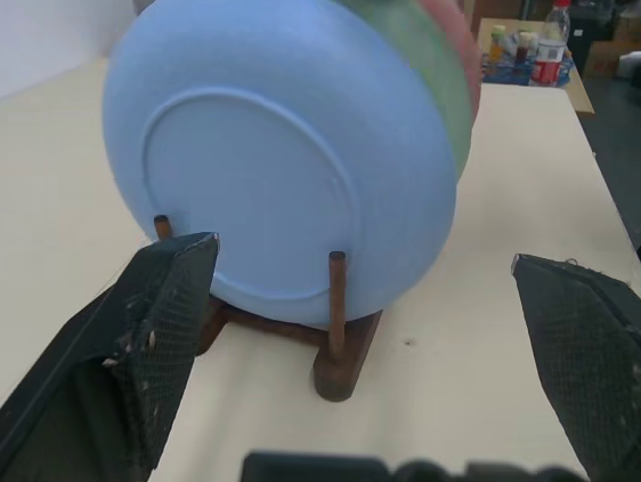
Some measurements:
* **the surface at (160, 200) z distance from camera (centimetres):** 21
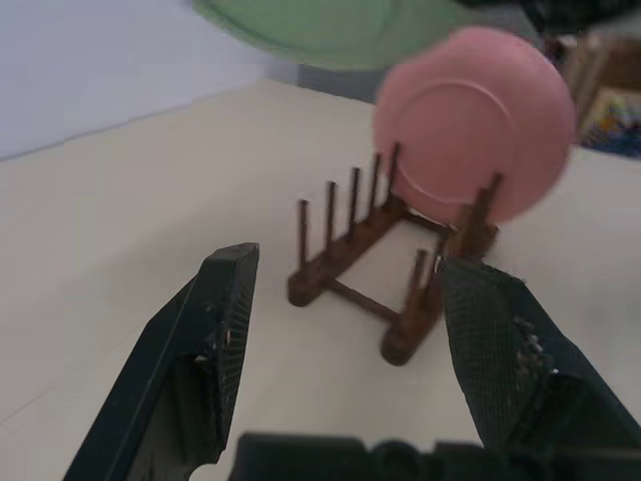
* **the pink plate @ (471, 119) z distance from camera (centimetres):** 32
